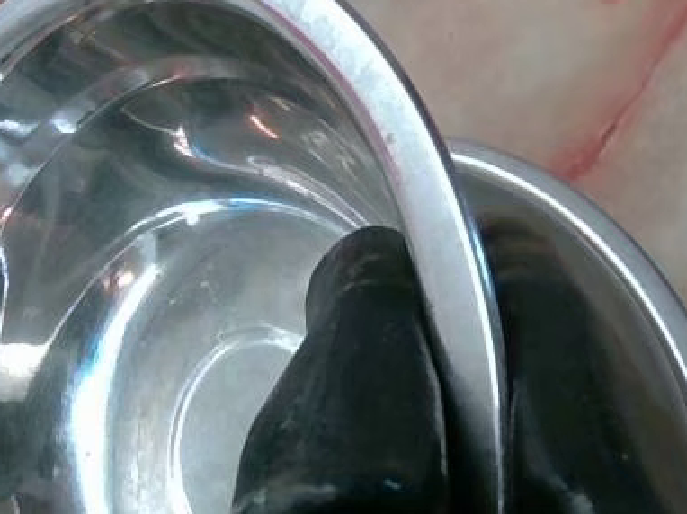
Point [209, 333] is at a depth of 0.147 m.
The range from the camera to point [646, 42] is 0.175 m.
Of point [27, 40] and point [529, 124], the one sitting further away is point [529, 124].
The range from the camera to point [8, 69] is 0.133 m.
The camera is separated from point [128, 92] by 0.134 m.
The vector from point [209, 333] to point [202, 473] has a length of 0.028 m.
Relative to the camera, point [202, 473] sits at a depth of 0.142 m.
